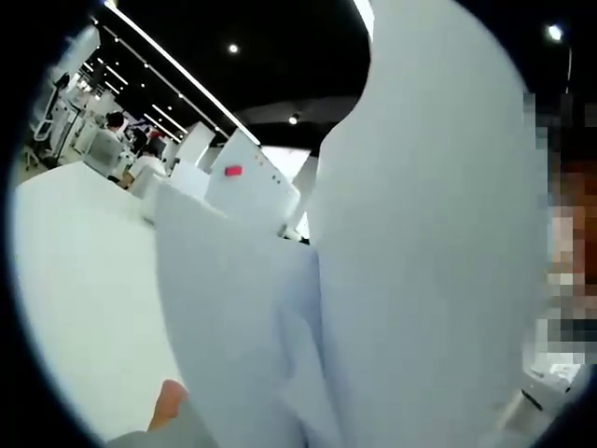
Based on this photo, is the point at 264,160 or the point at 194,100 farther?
the point at 194,100

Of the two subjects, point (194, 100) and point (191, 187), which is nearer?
point (191, 187)

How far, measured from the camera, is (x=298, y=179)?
147.08 inches

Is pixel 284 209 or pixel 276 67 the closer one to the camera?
pixel 284 209

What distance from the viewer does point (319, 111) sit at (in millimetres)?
2706

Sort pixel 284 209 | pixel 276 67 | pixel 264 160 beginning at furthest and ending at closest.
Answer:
pixel 276 67, pixel 284 209, pixel 264 160

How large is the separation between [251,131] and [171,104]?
3.28 meters

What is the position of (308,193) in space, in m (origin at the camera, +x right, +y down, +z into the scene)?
(-0.119, -0.560, 3.472)

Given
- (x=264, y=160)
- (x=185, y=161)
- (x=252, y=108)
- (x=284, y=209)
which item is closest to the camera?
(x=185, y=161)

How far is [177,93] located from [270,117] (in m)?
3.03

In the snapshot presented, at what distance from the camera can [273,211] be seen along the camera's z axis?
1540 mm

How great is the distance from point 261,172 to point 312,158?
2733 mm

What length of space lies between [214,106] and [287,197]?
13.473 ft

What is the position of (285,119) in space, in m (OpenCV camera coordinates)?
(-0.548, -1.978, 3.301)

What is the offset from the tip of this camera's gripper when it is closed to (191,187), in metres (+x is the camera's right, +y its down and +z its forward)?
(-0.611, -0.239, 0.703)

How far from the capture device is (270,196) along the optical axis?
56.85 inches

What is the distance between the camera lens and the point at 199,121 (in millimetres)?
4644

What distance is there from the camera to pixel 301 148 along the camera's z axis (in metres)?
4.16

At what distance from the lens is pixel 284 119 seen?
3.32m

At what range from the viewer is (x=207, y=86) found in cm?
292.5

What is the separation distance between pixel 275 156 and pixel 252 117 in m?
1.11

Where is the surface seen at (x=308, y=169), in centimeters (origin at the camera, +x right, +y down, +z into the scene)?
(-13.1, -108.5, 373.1)

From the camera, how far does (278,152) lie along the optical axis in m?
4.41

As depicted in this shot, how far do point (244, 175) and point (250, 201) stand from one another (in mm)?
197

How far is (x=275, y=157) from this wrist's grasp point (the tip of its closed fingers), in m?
4.65
